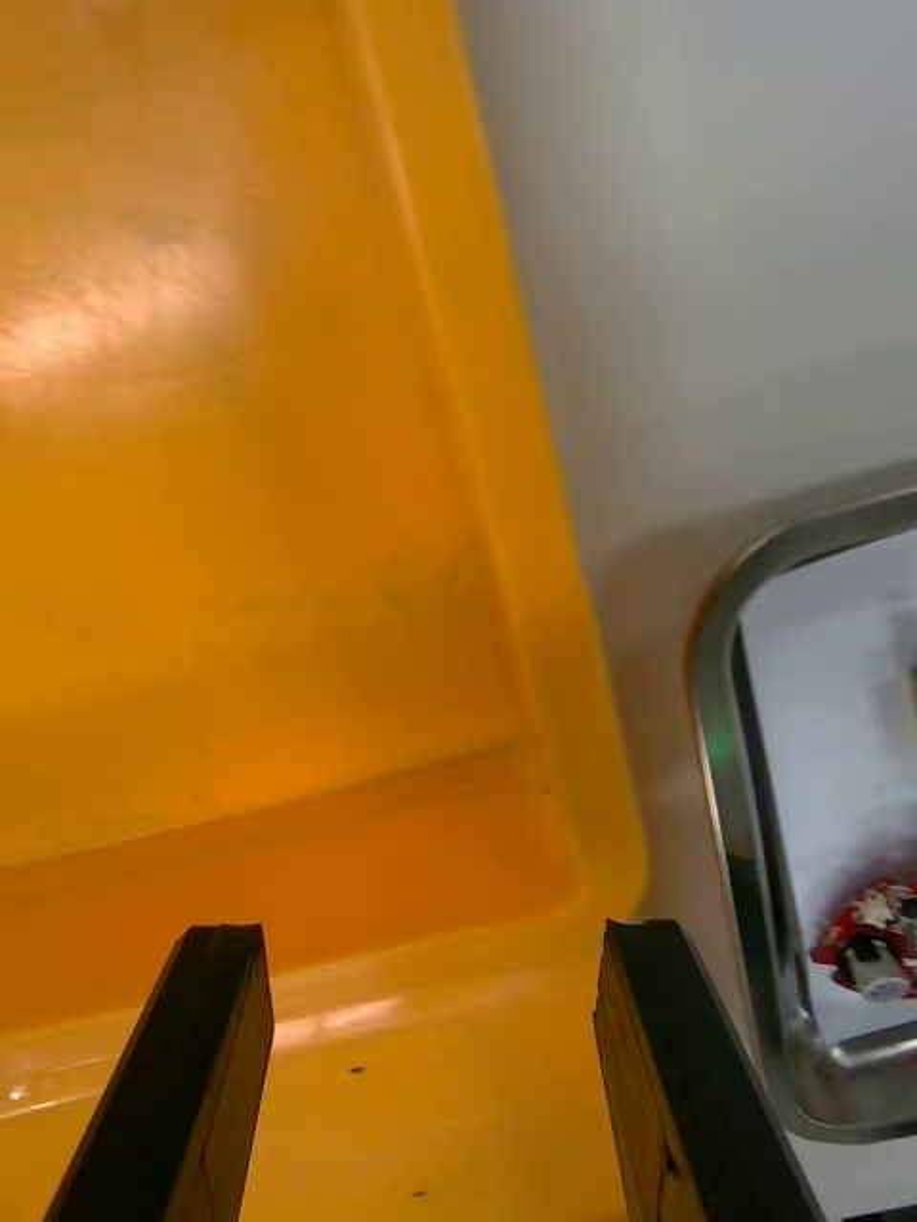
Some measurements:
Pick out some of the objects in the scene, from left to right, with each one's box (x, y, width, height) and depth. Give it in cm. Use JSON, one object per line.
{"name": "yellow plastic bin", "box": [0, 0, 644, 1222], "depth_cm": 22.4}
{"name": "silver metal tray", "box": [690, 491, 227, 651], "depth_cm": 28.7}
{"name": "red and white toy", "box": [810, 876, 107, 126], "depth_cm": 26.4}

